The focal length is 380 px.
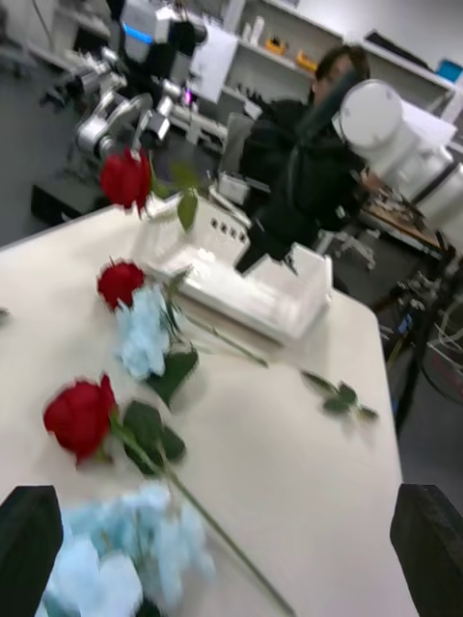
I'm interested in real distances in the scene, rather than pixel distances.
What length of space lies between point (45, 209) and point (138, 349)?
2.025 m

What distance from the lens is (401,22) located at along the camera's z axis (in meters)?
4.302

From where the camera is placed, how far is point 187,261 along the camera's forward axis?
0.835 meters

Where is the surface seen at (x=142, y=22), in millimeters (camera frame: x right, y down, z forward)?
(-412, -1357, 1770)

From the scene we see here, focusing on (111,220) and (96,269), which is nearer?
(96,269)

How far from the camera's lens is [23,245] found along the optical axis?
65.2 centimetres

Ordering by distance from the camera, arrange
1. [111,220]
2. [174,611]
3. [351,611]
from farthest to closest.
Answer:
1. [111,220]
2. [351,611]
3. [174,611]

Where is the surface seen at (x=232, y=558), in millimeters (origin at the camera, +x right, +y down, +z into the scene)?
(3, 249, 373)

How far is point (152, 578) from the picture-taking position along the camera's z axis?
300 mm

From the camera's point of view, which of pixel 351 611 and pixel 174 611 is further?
pixel 351 611

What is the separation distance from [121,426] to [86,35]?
6.444 meters

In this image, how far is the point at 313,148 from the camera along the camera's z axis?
438 mm

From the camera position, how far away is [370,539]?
0.453 metres

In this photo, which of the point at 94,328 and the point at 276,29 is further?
the point at 276,29

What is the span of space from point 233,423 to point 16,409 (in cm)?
26.4

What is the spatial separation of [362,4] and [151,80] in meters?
3.829

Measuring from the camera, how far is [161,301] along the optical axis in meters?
0.506

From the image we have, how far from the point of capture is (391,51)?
4412 millimetres

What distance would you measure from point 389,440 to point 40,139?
11.869 feet

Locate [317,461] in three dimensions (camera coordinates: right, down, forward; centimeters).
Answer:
(12.2, 21.1, 52.1)

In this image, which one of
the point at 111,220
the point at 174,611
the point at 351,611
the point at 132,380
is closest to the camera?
the point at 174,611

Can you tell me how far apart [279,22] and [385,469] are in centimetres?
534.0

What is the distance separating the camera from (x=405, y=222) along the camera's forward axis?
2.916 m
